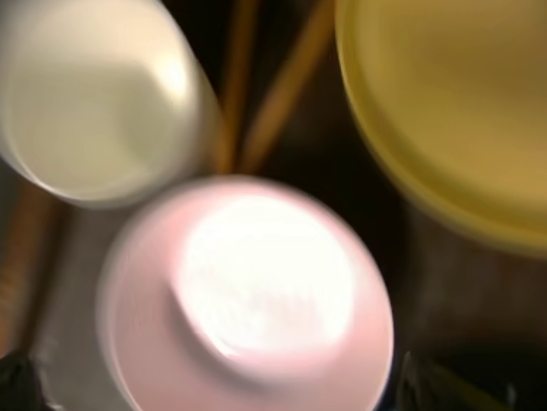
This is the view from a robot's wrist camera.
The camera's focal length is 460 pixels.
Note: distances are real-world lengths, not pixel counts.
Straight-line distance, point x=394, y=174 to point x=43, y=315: 19.7 centimetres.
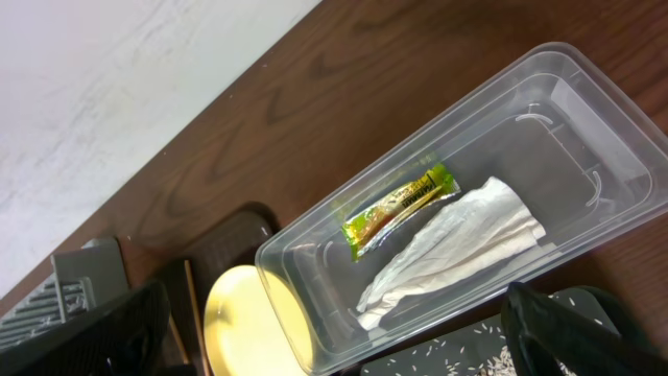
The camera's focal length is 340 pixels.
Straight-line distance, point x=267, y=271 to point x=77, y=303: 38.3 centimetres.
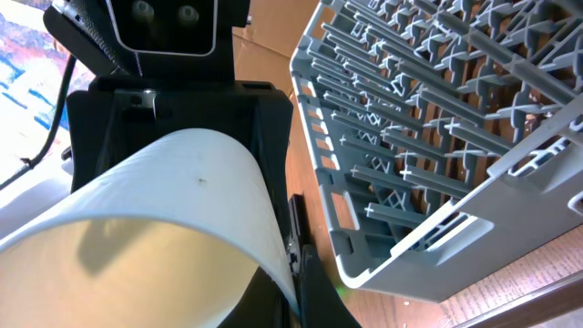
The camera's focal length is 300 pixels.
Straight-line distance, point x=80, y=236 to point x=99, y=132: 4.8 centimetres.
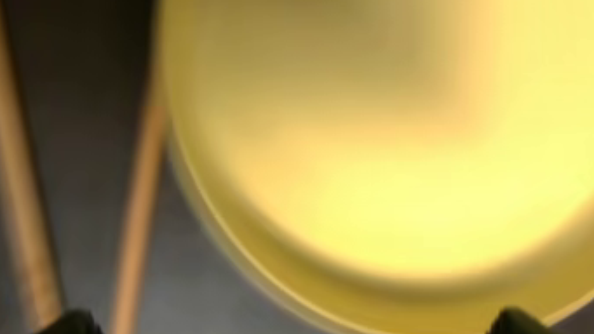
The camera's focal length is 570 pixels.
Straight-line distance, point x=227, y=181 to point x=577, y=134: 12.7 centimetres.
